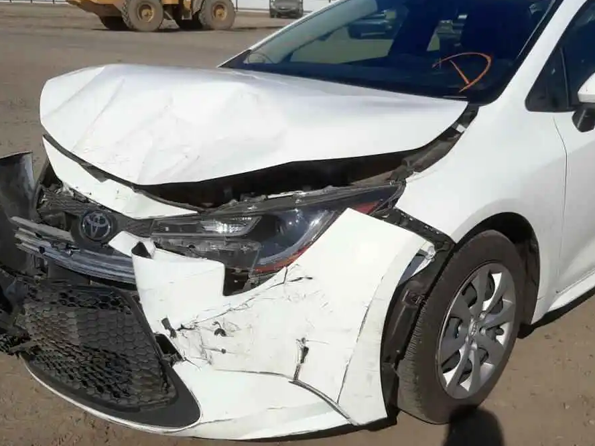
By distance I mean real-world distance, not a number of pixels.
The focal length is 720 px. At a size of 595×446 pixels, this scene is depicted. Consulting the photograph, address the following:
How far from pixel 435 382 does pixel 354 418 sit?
16.2 inches

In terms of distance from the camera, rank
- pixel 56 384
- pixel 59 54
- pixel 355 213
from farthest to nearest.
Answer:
1. pixel 59 54
2. pixel 56 384
3. pixel 355 213

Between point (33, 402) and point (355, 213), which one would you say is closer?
point (355, 213)

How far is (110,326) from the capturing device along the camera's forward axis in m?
2.47

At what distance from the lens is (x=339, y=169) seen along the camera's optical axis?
242 cm

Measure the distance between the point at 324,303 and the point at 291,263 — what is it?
0.16 metres

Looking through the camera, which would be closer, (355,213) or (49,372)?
(355,213)

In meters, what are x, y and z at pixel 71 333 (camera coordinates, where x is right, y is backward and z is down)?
(-0.78, -2.57, 0.38)

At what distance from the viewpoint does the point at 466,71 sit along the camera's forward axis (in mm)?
3066

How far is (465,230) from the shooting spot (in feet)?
7.98

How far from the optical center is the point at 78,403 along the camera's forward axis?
2588 mm

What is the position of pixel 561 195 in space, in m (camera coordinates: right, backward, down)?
(1.08, -2.89, -0.11)

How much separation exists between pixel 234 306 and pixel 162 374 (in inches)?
16.4

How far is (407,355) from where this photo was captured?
2440 mm

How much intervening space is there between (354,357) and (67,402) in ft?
4.27

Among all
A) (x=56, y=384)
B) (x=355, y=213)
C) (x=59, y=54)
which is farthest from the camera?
(x=59, y=54)

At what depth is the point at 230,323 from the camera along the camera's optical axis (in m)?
2.21

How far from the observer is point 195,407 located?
234 centimetres

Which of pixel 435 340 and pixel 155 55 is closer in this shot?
pixel 435 340

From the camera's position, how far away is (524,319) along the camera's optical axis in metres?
3.07

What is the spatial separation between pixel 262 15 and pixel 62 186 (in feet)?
128

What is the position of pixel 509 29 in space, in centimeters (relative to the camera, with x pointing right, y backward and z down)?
(95, -318, -87)

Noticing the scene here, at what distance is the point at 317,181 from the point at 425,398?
861 mm
